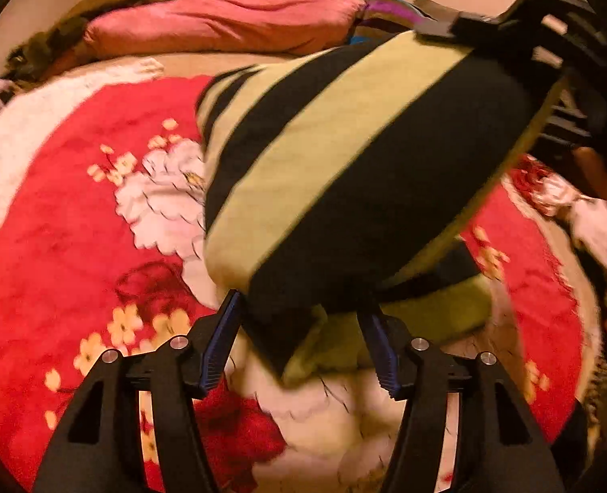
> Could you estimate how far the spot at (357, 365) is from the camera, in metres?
around 0.143 metres
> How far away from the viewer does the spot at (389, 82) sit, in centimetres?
around 7.2 centimetres
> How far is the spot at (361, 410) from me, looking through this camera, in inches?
around 5.0 inches
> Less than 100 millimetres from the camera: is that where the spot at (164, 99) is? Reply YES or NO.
NO
